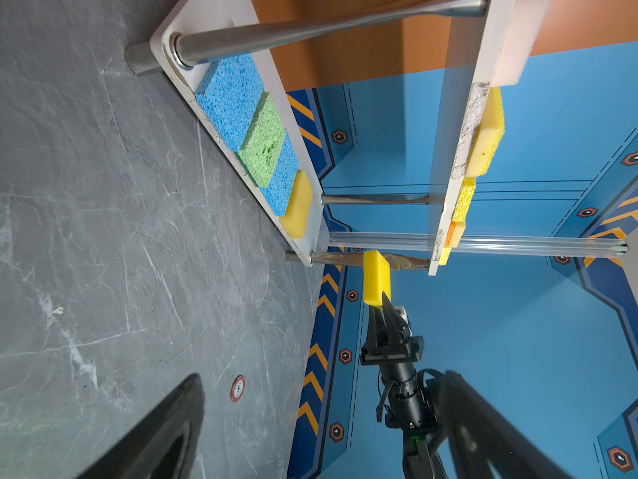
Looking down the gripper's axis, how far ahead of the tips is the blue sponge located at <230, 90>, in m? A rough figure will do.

roughly 0.30 m

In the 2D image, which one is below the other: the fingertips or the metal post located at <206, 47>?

the fingertips

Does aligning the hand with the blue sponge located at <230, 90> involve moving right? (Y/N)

N

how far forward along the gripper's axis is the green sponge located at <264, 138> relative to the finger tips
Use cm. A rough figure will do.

roughly 34 cm

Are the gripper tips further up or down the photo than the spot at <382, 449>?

up

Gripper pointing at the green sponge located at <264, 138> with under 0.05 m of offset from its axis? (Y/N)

N

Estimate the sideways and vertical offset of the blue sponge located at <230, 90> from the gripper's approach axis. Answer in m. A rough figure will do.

0.11 m left, then 0.09 m up

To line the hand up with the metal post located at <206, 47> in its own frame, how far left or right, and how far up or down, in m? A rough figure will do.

0.11 m left, then 0.12 m up

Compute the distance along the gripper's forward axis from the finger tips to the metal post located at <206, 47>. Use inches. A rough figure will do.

roughly 9 in

